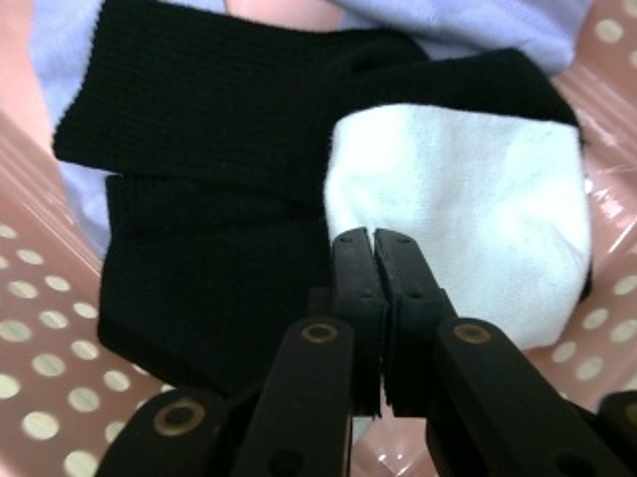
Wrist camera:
viewer distance to the white sock near (x=468, y=217):
0.128 metres
nearest to cam (the point at (x=0, y=235)|the point at (x=377, y=181)):
the point at (x=377, y=181)
more remote of the point at (x=70, y=398) and the point at (x=357, y=231):
the point at (x=70, y=398)
farther of the point at (x=146, y=66) and the point at (x=353, y=126):
the point at (x=146, y=66)
depth of the point at (x=62, y=110):
0.175 metres
